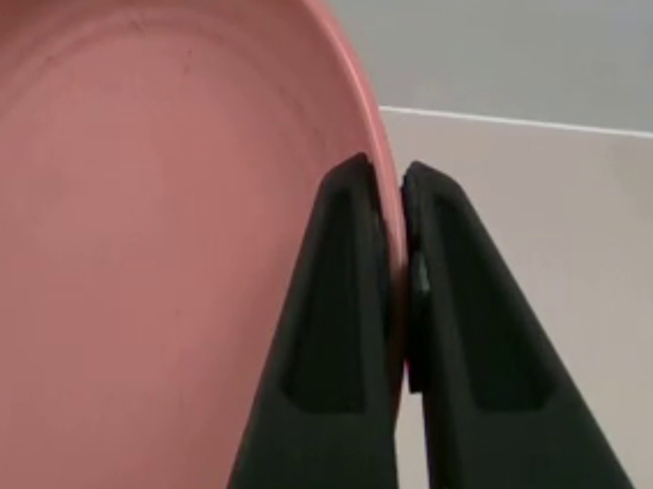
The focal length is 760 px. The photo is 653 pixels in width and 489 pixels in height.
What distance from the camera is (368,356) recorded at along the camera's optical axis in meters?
0.084

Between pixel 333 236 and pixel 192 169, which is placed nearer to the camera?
pixel 333 236

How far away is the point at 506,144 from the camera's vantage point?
2.064 ft

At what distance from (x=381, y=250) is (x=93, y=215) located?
0.089 m

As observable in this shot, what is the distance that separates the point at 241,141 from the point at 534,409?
0.089 meters

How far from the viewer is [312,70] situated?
13.7 cm

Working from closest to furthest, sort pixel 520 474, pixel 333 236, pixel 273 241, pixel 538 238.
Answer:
pixel 520 474 < pixel 333 236 < pixel 273 241 < pixel 538 238

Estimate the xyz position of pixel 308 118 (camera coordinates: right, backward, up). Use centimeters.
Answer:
(-0.3, -13.9, 2.3)

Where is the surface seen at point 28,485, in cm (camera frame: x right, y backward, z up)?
(-6.4, -16.4, -5.2)

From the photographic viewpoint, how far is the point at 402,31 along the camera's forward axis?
0.705 m

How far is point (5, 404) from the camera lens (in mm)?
171

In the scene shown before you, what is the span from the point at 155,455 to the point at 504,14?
594 millimetres

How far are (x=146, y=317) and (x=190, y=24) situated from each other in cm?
6.2

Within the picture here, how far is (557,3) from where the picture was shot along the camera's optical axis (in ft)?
2.073

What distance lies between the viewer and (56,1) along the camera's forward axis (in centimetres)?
16.9

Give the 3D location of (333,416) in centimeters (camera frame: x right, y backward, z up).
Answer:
(0.1, -7.8, -1.8)

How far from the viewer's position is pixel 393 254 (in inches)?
4.15

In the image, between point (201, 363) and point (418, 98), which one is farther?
point (418, 98)

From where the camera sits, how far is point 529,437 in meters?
0.075

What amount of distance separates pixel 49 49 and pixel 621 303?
40.7cm

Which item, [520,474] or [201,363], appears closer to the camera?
[520,474]

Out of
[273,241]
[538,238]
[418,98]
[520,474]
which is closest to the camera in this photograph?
[520,474]
